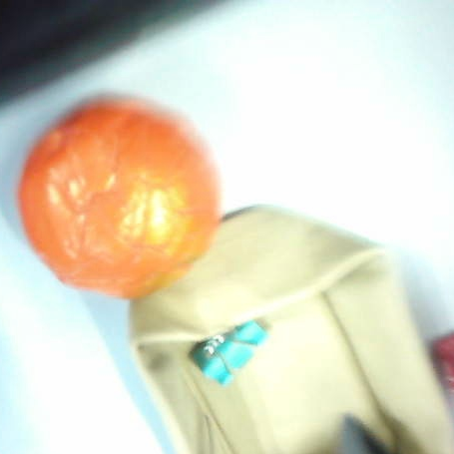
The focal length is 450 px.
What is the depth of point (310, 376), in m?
0.22
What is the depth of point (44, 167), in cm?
13.9
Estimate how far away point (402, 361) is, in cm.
18.9
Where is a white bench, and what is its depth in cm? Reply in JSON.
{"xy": [353, 91], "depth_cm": 21.2}
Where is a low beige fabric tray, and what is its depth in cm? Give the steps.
Pixel: (293, 299)
Opposite edges: (131, 343), (422, 343)
Apparent span = 422 - 131 = 291 px
Real span: about 11.6 cm
Distance from the camera = focal length * real span / apparent span = 450 * 11.6 / 291 = 17.9 cm
